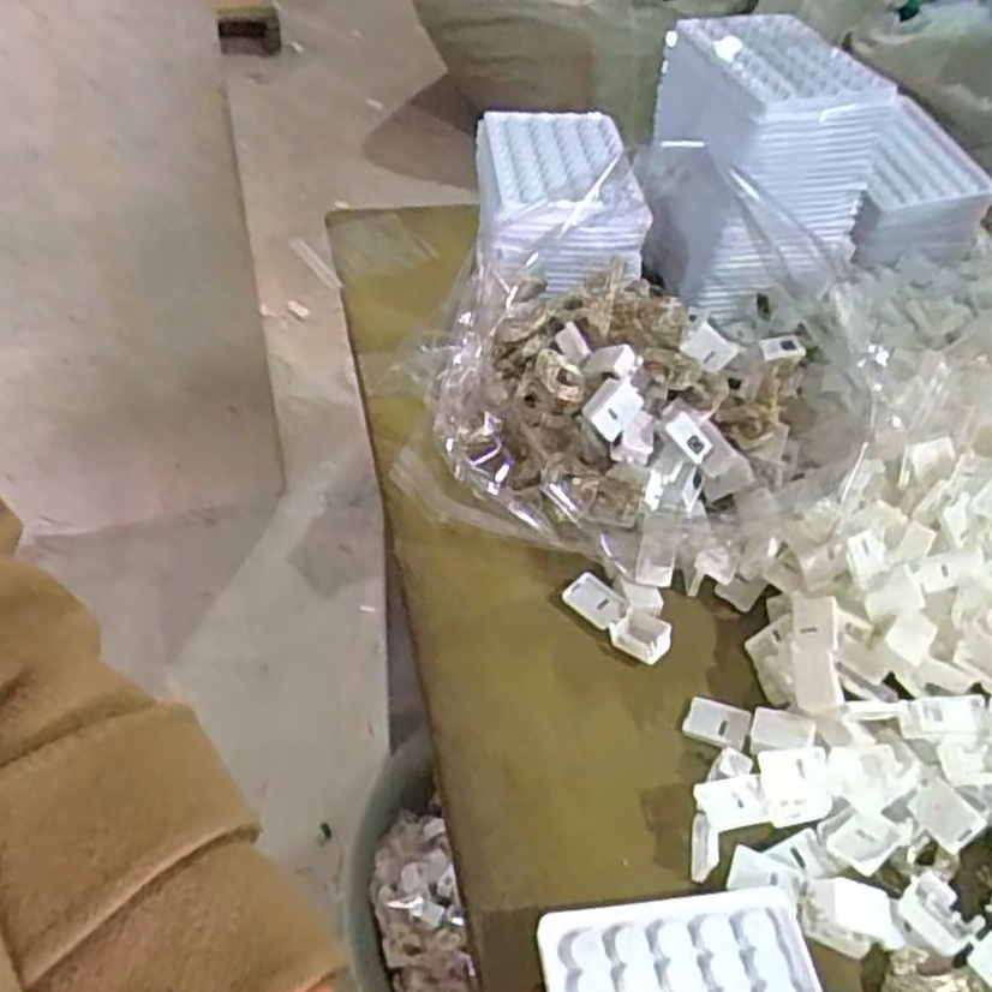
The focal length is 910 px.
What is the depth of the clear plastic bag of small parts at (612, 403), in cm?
48.2
